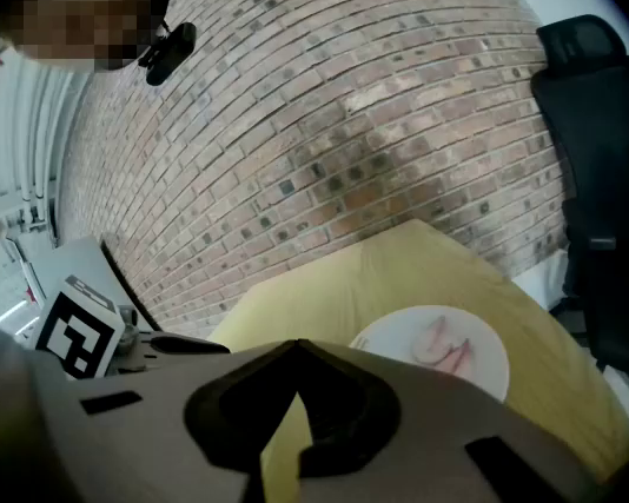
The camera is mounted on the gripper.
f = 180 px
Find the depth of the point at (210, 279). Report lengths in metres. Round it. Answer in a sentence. The point at (210, 279) has a depth from the camera of 0.69 metres.
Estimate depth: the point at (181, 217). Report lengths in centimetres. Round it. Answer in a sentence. From where the picture was taken, the point at (181, 217) is about 60 centimetres away.
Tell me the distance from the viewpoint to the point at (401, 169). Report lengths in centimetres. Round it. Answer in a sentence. In this image, the depth of the point at (401, 169) is roughly 44 centimetres.
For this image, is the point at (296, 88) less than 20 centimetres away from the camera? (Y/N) N
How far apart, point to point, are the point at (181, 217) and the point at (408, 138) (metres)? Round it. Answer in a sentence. The segment joining the point at (181, 217) and the point at (408, 138) has a length of 0.83 metres.
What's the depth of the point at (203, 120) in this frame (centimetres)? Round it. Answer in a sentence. Looking through the camera, the point at (203, 120) is about 44 centimetres away.
